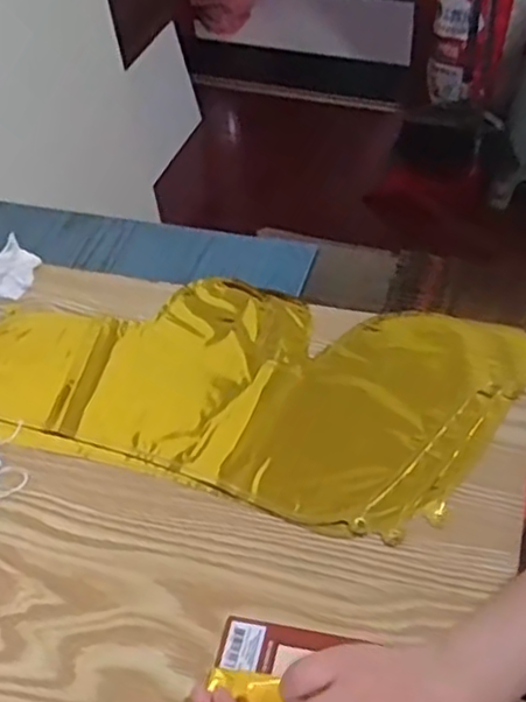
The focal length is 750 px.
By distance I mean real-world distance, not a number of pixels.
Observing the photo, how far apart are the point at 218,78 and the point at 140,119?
1154mm

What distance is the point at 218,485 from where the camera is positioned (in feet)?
1.725

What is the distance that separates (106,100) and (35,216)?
2.599ft

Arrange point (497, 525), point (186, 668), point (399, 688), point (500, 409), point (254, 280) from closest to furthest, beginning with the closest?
point (399, 688) < point (186, 668) < point (497, 525) < point (500, 409) < point (254, 280)

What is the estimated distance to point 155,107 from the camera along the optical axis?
1.734 metres

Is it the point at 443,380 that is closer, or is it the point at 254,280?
the point at 443,380

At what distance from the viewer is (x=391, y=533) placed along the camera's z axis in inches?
19.30

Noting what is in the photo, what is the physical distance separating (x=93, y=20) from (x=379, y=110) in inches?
57.98

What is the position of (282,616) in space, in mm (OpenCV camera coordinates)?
(12, 167, 456)

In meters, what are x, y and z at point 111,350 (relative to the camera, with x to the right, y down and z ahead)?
(-0.125, 0.001, 0.625)

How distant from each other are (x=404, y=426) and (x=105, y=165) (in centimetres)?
113.2

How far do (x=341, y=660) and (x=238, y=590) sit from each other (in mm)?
117

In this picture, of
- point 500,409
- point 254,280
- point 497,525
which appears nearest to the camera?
point 497,525

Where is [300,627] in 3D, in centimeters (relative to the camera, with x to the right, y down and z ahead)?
(2.3, 17.1, 44.8)

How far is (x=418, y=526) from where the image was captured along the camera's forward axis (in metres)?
0.493

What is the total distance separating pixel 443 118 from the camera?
203.0 cm

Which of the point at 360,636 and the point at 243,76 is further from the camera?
the point at 243,76

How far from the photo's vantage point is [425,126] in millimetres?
1998

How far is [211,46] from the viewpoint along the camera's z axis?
107.26 inches

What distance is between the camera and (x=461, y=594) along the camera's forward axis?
1.501 ft

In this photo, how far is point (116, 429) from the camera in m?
0.569

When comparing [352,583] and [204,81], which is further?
[204,81]

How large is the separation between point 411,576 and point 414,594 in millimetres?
12
